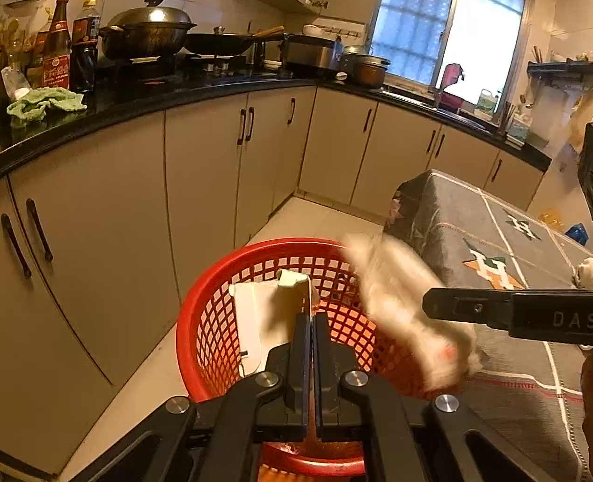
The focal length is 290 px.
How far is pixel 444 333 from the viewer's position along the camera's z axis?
5.90 inches

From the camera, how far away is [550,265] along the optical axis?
355mm

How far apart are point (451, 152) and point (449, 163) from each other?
6.5cm

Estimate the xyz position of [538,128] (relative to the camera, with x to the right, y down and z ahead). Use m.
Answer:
(1.545, -0.742, 1.258)

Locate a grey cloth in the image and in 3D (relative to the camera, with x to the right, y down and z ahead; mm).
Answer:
(478, 225), at (291, -26, 396)

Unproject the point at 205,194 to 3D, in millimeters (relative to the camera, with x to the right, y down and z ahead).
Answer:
(-291, -148, 882)

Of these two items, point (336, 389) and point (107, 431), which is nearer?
point (336, 389)

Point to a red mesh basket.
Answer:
(215, 323)

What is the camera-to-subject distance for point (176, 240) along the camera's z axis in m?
0.810

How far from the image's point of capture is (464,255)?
31.1cm

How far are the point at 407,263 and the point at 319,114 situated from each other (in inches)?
61.02

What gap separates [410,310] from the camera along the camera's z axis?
0.166 m

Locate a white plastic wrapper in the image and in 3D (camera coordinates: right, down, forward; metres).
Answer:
(403,300), at (0.067, 0.038, 0.171)

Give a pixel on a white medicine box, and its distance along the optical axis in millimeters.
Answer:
(258, 309), 132 millimeters

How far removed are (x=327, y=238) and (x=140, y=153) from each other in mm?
1155

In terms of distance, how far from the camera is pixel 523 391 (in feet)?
0.517

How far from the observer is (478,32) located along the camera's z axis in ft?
4.470

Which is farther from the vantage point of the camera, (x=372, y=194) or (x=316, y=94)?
(x=372, y=194)

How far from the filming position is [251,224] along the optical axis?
136.7 centimetres

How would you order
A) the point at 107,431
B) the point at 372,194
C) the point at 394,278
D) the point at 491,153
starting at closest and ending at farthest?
the point at 394,278 < the point at 107,431 < the point at 491,153 < the point at 372,194

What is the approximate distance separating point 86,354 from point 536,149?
7.658ft
